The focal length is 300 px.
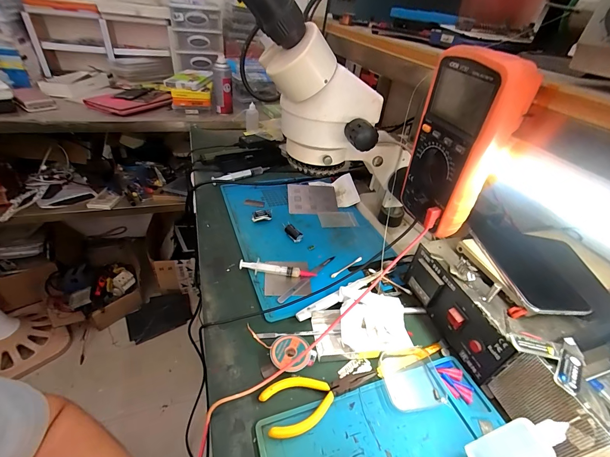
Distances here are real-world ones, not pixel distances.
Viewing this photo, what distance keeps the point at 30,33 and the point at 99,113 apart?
0.435 metres

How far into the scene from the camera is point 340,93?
1.086 feet

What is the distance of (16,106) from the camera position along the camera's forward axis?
0.742 metres

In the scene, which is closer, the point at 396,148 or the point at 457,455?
the point at 457,455

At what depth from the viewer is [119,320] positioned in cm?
115.8

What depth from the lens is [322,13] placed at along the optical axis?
59.1 centimetres

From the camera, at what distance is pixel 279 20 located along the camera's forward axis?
28.5 centimetres

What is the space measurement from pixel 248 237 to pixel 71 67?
3.470 feet

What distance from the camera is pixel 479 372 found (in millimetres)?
332

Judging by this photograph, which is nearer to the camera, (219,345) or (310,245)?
(219,345)

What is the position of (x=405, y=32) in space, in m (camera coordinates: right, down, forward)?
(0.150, -0.292, 0.440)

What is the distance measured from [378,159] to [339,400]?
31.5 centimetres

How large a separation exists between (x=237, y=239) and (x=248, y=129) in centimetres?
48.7

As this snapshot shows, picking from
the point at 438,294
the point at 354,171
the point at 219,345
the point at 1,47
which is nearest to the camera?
the point at 219,345

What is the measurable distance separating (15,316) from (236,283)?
3.925 feet

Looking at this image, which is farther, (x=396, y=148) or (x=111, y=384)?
(x=111, y=384)

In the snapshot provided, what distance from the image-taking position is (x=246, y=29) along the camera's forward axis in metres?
0.959

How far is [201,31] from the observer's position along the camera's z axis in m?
0.929

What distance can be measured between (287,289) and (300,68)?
0.280 meters

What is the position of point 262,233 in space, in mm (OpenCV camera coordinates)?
(-73, 9, 516)

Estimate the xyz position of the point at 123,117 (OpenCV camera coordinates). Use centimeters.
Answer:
(-48.5, -29.7, 78.8)

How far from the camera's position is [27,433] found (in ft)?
0.852

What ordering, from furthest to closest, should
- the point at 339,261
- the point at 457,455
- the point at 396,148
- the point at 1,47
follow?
the point at 1,47 → the point at 339,261 → the point at 396,148 → the point at 457,455
